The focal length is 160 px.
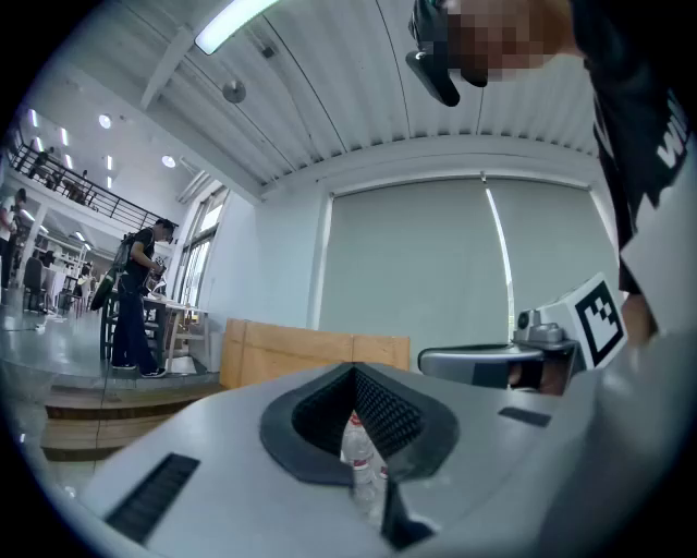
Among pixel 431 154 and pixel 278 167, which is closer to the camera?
pixel 431 154

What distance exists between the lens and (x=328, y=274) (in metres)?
1.673

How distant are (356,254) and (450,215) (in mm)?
994

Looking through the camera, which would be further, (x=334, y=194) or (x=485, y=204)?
(x=334, y=194)

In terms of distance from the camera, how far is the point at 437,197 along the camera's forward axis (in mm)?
1458

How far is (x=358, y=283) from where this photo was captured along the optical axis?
5.017 feet

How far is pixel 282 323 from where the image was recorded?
1.505 meters

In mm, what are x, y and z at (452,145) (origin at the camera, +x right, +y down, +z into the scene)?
(1062, -1374, 1249)

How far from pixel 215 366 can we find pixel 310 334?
1510 millimetres

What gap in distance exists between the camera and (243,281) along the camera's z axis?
74.95 inches

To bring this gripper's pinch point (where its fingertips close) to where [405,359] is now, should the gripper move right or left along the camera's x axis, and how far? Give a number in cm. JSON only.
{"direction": "right", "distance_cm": 37.5}

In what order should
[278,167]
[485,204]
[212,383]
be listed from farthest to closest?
1. [278,167]
2. [212,383]
3. [485,204]

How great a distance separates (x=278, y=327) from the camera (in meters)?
1.443

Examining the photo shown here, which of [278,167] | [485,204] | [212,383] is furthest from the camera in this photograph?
[278,167]

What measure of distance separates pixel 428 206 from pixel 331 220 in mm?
1063

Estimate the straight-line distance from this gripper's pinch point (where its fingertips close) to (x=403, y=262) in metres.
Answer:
1.419

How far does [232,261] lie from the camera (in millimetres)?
2141

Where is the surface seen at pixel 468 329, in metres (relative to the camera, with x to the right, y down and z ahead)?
(0.947, 0.406, 1.106)

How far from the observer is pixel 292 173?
1.937 meters

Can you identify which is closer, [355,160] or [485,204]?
[485,204]

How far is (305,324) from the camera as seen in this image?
1407 mm

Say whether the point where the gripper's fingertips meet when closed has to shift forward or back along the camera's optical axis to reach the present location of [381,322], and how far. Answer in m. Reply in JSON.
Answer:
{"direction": "forward", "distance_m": 1.258}

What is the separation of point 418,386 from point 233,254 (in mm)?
2787

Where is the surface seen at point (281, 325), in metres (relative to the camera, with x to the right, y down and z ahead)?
(-0.662, 0.457, 1.502)

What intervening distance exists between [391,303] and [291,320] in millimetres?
933

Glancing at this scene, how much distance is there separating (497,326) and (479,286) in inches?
14.17

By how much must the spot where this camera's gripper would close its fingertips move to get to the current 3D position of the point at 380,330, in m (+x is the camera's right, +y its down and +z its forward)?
(0.258, 0.393, 1.242)
